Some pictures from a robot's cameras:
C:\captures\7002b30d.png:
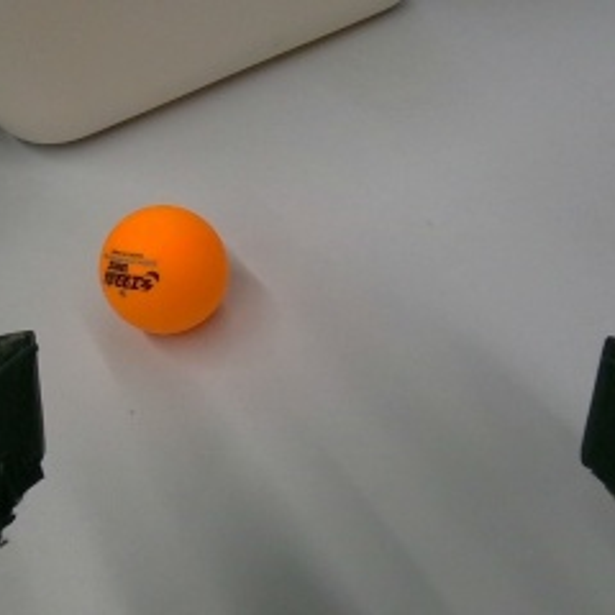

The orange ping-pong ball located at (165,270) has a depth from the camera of 158 millimetres.
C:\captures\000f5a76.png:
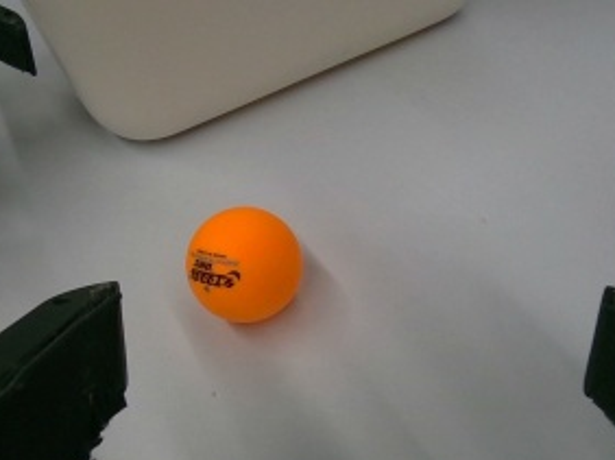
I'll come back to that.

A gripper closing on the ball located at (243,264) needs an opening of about 38 millimetres.
